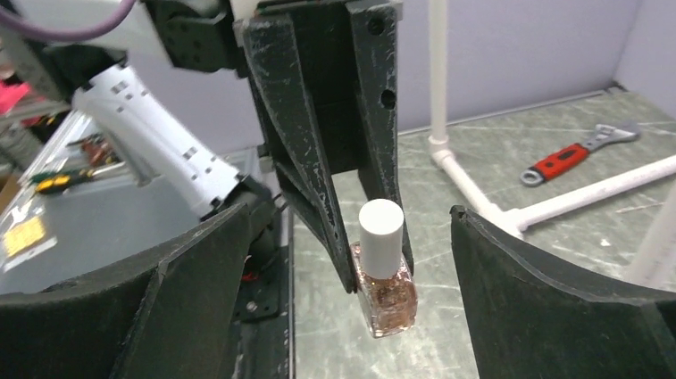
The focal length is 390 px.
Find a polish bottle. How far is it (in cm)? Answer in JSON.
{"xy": [388, 298], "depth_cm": 15.7}
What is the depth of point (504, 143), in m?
0.714
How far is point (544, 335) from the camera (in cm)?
7.0
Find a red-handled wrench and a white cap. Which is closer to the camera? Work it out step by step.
Red-handled wrench: pixel (564, 160), depth: about 63.9 cm
White cap: pixel (379, 218), depth: about 13.5 cm
Depths: 13.5 < 63.9
Closer: white cap
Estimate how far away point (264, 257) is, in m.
0.551
